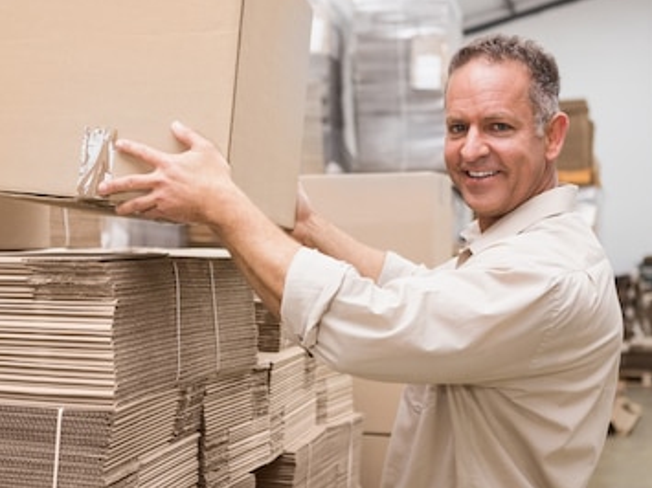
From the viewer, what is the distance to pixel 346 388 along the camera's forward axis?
151 inches

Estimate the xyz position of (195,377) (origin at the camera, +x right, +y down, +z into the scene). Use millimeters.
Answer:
(-307, 314, 2357)

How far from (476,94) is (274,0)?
55 cm

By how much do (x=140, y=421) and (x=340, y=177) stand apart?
8.88 ft

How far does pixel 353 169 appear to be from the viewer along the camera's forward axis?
20.1 ft

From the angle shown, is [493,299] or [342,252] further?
[342,252]

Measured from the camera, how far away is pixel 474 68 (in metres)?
2.37

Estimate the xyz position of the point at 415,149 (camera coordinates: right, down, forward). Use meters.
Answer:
(0.52, -0.55, 5.92)

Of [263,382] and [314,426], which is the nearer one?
[263,382]

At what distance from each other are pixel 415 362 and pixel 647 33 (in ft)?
52.8

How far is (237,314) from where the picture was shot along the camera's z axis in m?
2.60

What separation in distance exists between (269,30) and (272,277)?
1.77ft

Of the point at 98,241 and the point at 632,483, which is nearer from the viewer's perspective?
the point at 98,241

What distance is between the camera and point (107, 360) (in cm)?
196

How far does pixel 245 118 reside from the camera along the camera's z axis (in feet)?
6.49

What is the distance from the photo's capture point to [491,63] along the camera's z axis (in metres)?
2.36

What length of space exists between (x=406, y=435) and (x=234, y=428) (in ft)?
1.60

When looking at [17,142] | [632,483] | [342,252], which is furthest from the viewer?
[632,483]

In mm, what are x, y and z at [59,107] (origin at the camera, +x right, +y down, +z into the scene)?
(-504, -260, 1883)

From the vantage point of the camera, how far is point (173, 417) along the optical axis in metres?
2.26

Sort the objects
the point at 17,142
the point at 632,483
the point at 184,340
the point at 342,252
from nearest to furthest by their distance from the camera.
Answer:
1. the point at 17,142
2. the point at 184,340
3. the point at 342,252
4. the point at 632,483

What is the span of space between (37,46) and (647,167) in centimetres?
1597

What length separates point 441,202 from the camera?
4.72 m
